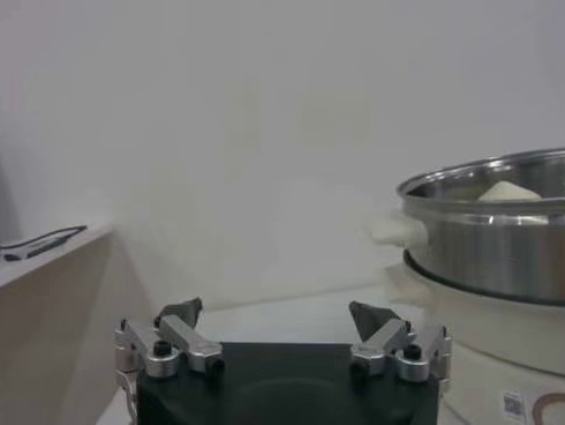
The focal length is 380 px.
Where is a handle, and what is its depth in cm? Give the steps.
Position in the image: (394, 229)
Edge pixels: (369, 224), (426, 234)
Apparent size = sqrt((426 - 369)^2 + (234 - 224)^2) = 58 px
True size: about 5.4 cm
Depth = focal length * true size / apparent size = 380 * 5.4 / 58 = 35.4 cm
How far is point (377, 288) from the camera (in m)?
0.71
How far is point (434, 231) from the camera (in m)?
0.30
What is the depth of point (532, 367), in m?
0.27
